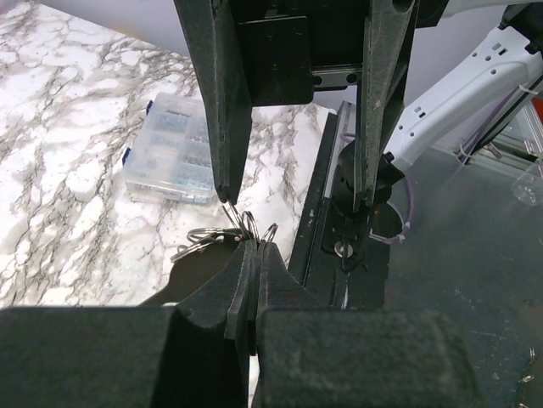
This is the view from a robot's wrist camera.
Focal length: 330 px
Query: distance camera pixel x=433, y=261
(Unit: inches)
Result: about 22.2 in
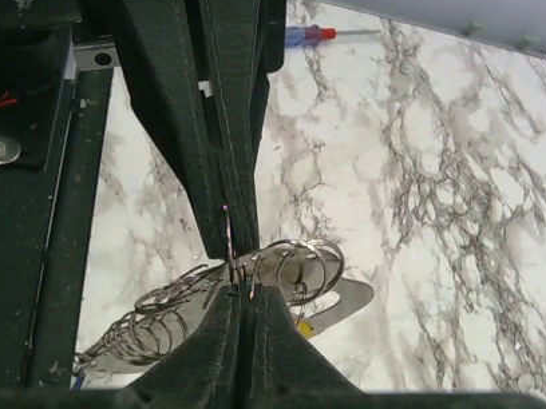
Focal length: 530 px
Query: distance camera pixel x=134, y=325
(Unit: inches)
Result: about 7.7 in
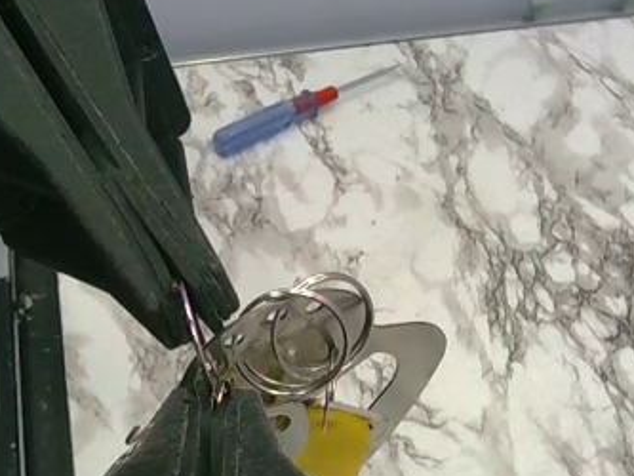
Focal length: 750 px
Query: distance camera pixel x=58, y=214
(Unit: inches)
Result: about 6.2 in
